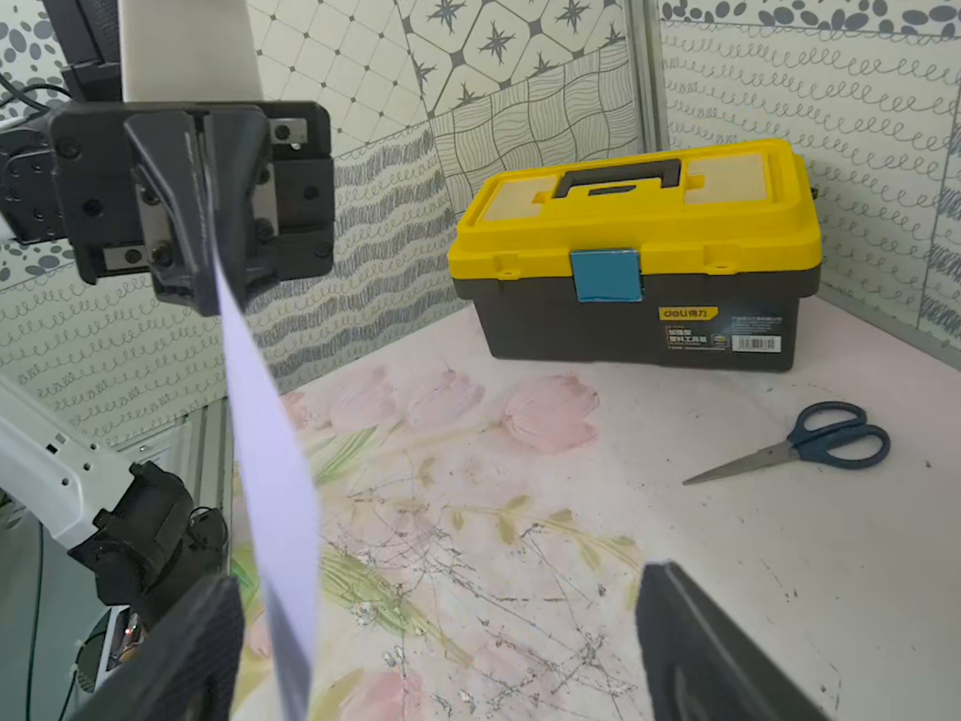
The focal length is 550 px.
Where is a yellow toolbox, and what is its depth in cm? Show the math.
Position in the image: (635, 254)
Edge pixels: (459, 294), (820, 249)
Size in pixels = sqrt((820 - 459)^2 + (294 - 249)^2) = 364 px
Physical size: about 34.9 cm
Depth = focal length * physical size / size in pixels = 550 * 34.9 / 364 = 52.7 cm
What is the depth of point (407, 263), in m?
0.824
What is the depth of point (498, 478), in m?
0.562
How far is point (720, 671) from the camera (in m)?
0.071
